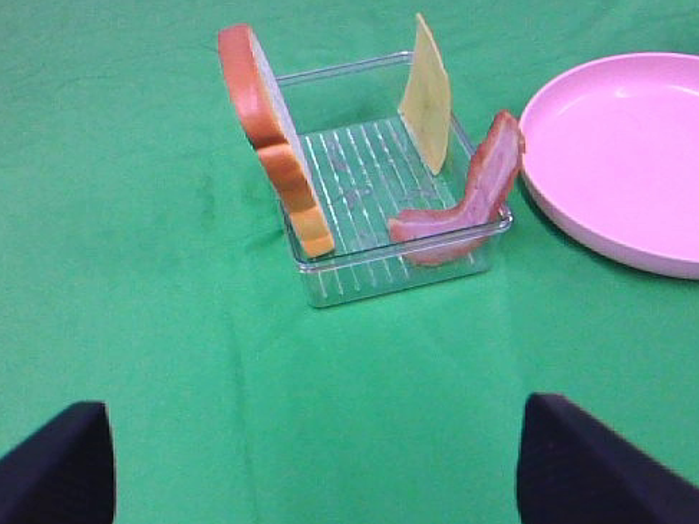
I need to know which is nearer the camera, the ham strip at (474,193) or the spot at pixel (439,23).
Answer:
the ham strip at (474,193)
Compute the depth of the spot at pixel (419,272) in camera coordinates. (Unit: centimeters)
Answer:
45 centimeters
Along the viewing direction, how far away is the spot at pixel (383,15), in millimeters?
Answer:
666 millimeters
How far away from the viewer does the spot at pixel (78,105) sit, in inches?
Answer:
24 inches
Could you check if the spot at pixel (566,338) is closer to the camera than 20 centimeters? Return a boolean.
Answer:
false
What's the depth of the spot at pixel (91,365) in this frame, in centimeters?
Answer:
42 centimeters
